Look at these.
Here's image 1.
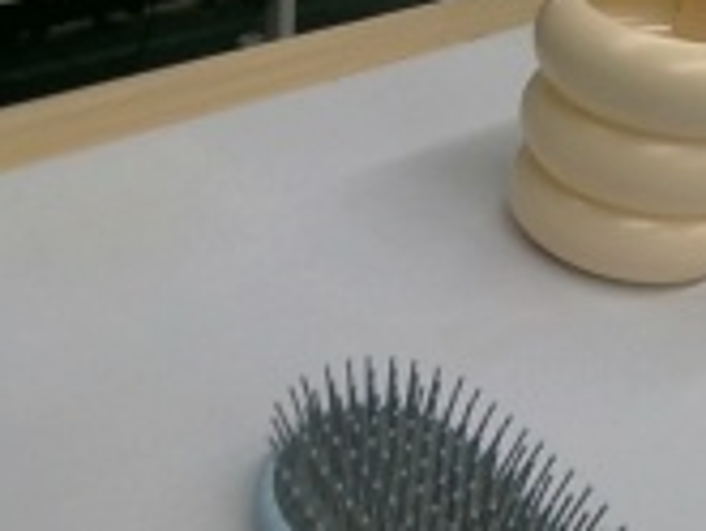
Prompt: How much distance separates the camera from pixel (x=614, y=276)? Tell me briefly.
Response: Somewhere near 37 centimetres.

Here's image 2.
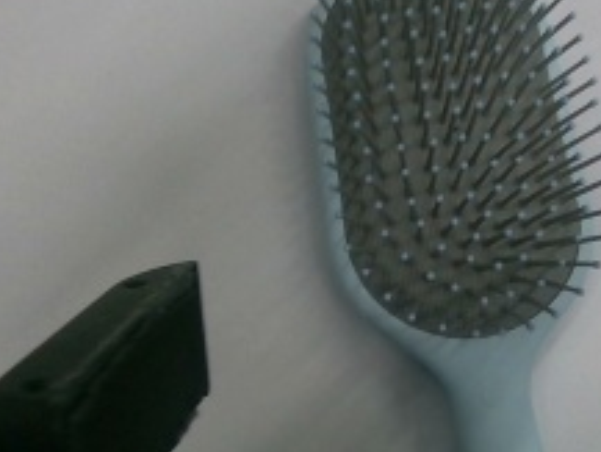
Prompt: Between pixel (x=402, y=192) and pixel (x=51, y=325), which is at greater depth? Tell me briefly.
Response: The more distant is pixel (x=51, y=325).

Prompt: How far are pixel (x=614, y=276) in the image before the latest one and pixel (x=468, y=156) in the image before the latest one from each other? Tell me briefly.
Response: Close to 11 centimetres.

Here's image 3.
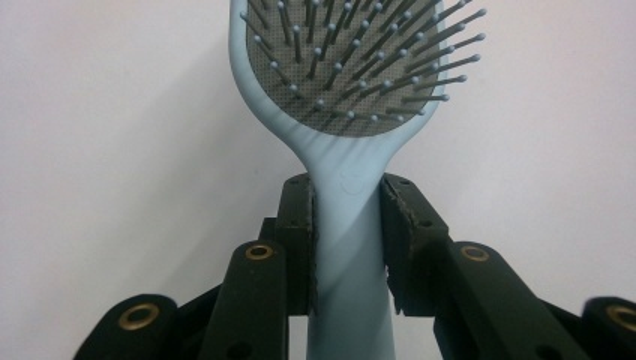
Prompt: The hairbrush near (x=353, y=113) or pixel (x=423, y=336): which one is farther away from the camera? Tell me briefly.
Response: The farther one is pixel (x=423, y=336).

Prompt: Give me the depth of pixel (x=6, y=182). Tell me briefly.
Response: 21 centimetres or so.

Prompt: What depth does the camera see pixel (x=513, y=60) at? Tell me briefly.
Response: About 23 centimetres from the camera.

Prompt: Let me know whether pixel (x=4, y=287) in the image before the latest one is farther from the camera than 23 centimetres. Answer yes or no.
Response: no

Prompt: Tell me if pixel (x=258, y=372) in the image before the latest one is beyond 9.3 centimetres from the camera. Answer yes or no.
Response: yes

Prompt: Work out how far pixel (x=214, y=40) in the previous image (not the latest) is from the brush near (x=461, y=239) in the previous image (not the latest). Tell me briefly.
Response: 10 centimetres or so.

